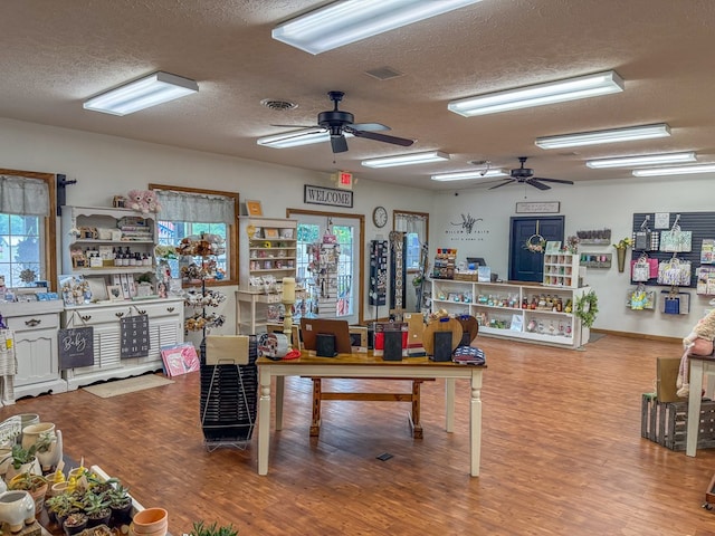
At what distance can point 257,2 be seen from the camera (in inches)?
95.6

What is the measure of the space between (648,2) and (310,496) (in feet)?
10.6

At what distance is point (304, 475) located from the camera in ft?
11.1

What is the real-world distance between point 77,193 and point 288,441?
3738 millimetres

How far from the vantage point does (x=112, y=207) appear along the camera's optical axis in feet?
18.9

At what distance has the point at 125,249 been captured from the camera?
19.4ft

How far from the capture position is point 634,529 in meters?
2.76

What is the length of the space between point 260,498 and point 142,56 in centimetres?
288

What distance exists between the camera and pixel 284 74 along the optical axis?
345cm

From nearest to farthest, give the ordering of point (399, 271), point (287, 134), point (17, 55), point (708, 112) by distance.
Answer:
1. point (17, 55)
2. point (708, 112)
3. point (287, 134)
4. point (399, 271)

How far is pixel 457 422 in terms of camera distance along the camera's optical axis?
4.38m

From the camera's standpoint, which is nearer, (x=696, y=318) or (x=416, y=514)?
(x=416, y=514)

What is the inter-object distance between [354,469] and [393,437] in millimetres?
661

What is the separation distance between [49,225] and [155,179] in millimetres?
1351

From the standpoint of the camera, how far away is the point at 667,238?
26.7ft

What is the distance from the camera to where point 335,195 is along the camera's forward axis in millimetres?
8680

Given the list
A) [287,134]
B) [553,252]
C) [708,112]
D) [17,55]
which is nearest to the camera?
[17,55]

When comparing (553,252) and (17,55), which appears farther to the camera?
(553,252)

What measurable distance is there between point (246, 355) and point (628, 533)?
262 centimetres

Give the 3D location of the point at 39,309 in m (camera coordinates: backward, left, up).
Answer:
(-4.88, 3.11, -0.41)

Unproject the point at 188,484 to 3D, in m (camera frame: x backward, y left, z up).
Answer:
(-3.23, 1.10, -1.40)

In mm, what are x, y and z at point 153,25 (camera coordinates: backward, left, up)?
(-2701, 1107, 1319)

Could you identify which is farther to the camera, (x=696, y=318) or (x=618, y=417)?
(x=696, y=318)
